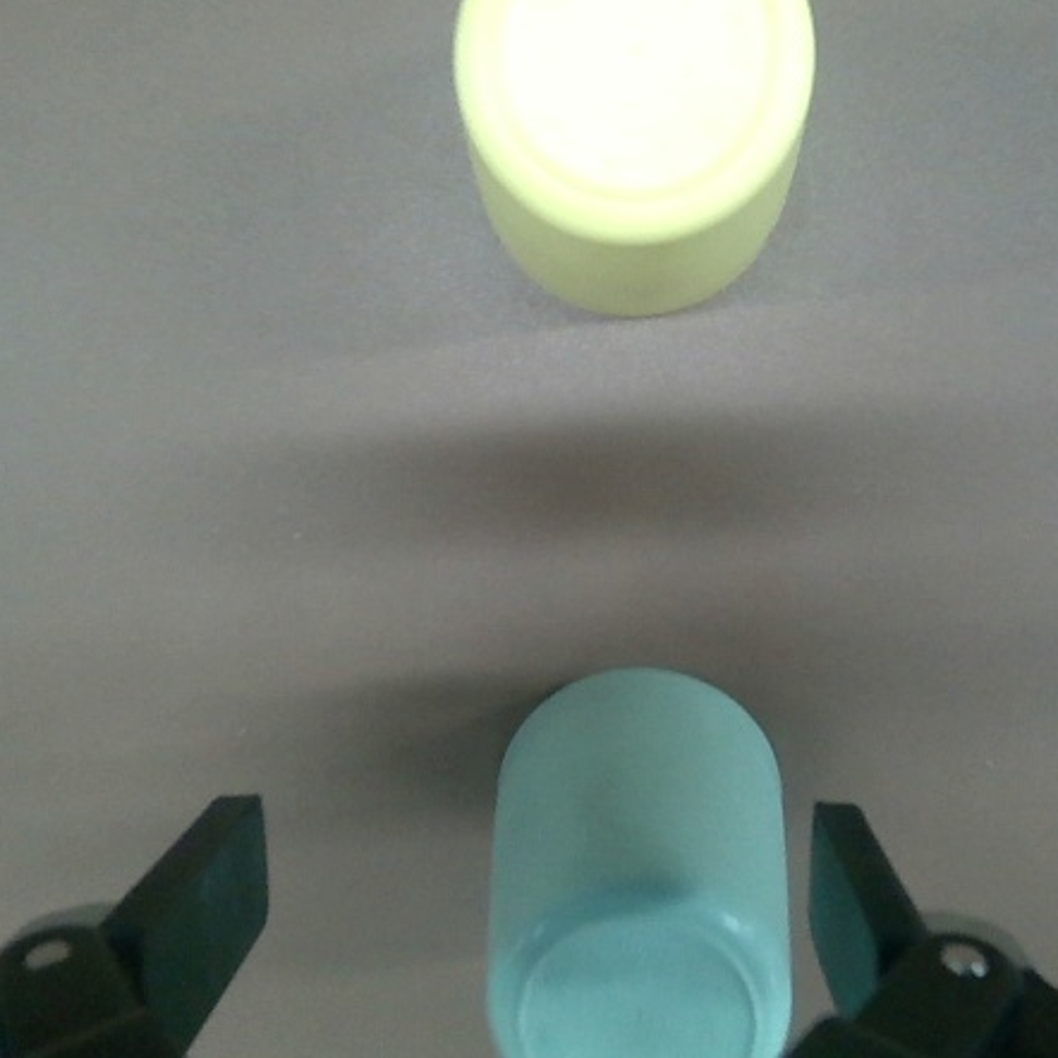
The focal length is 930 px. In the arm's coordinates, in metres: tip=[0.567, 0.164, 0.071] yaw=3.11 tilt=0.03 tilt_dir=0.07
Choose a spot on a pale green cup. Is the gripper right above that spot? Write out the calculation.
Pale green cup: at (633, 870)
Going straight down, the gripper lands at: (573, 691)
Error right in the picture: about 0.014 m
Error up in the picture: about -0.010 m
Picture right, in the arm's axes = (cos(yaw), sin(yaw)) = (cos(3.11), sin(3.11)) = (-1.000, 0.032)
Picture up, in the arm's axes = (-sin(yaw), cos(yaw)) = (-0.032, -1.000)
Move = error right * picture right + error up * picture up = 0.014 * (-1.000, 0.032) + (-0.010) * (-0.032, -1.000) = (-0.014, 0.010) m
Goal = tip + move = (0.567, 0.164) + (-0.014, 0.010) = (0.553, 0.174) m
Length of the move = sqrt((-0.014)^2 + 0.010^2) = 0.017 m
Lined up (within 0.02 m)? 0.017 < 0.02, so yes
